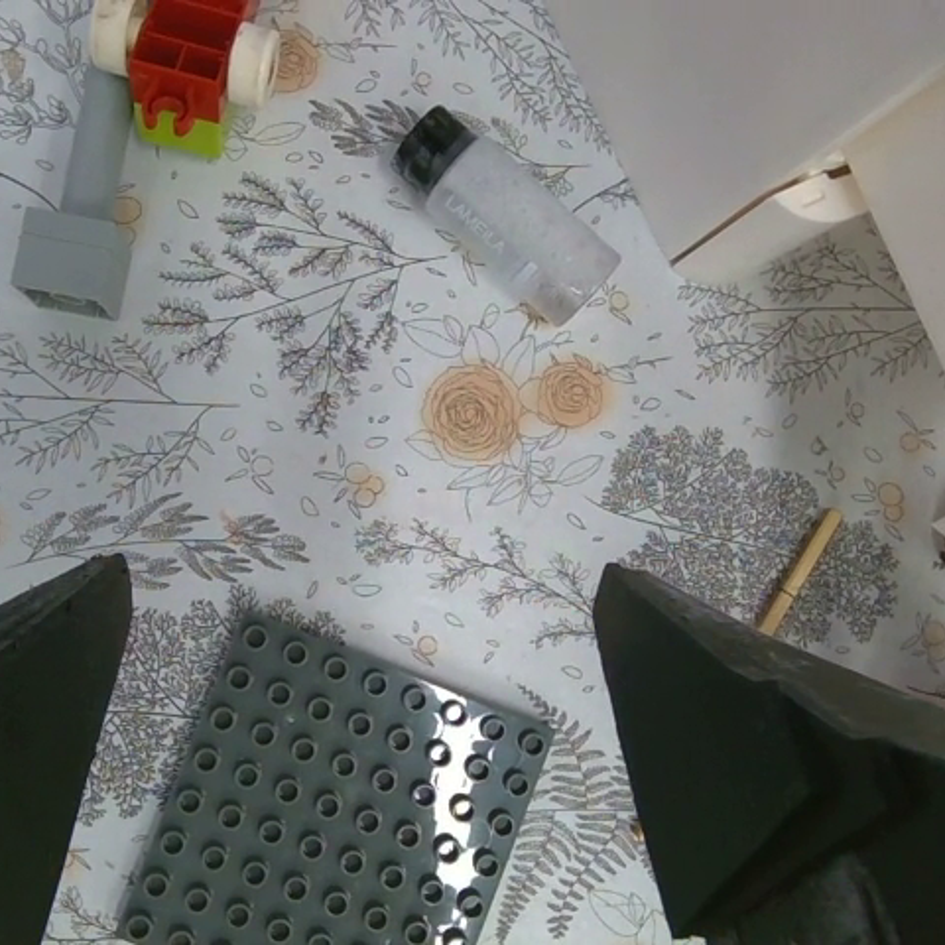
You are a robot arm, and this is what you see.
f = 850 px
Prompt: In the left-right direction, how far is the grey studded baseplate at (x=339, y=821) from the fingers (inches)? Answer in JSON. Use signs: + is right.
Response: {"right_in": -0.4}

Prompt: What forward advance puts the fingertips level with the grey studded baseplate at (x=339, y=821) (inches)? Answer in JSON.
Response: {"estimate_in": 0.9}

